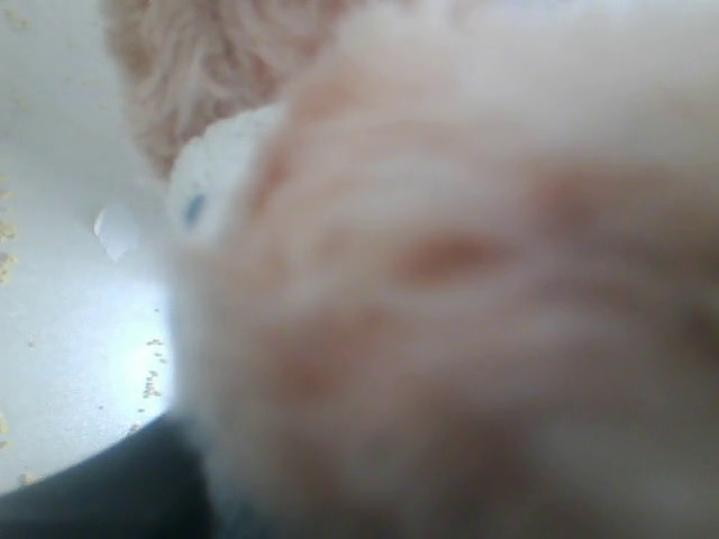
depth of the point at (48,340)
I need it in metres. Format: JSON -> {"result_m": 0.190}
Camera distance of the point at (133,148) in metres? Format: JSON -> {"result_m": 0.228}
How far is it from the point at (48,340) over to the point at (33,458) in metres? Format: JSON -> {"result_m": 0.039}
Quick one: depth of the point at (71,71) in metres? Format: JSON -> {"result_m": 0.198}
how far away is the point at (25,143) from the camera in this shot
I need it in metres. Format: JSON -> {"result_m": 0.181}
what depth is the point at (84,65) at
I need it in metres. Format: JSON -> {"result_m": 0.204}
